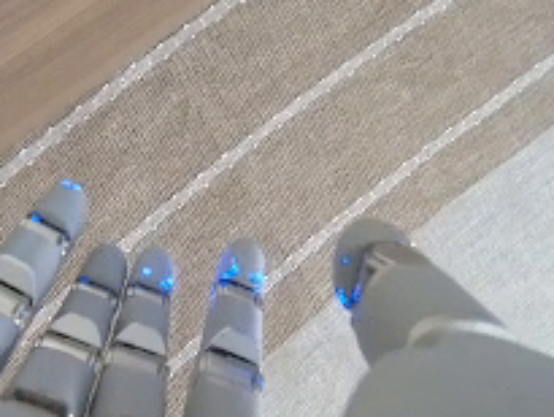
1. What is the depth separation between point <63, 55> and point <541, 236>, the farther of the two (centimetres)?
Around 28.8 centimeters
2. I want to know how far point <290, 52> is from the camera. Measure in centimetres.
Around 60.4 centimeters
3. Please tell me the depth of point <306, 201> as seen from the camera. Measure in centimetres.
Around 59.8 centimeters
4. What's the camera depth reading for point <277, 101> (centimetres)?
Around 59.5 centimeters
